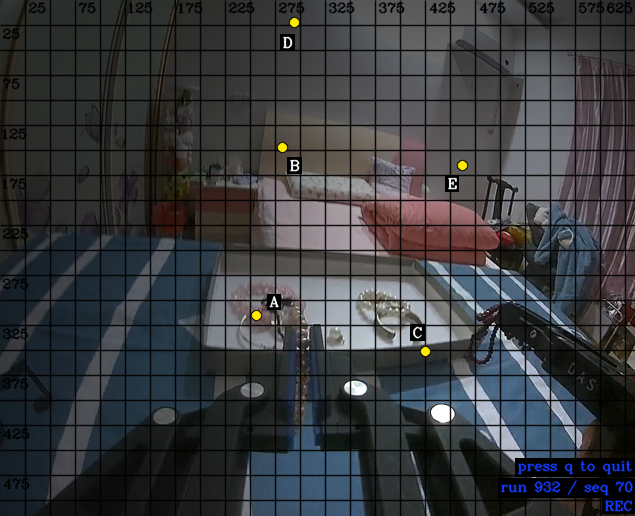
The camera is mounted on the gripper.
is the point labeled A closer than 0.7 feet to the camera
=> no
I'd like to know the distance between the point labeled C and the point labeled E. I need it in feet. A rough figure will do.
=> 10 feet
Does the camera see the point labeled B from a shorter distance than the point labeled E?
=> yes
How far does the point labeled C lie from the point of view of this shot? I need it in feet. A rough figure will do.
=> 1 foot
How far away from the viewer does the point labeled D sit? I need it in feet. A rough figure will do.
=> 6 feet
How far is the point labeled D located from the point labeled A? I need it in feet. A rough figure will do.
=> 8 feet
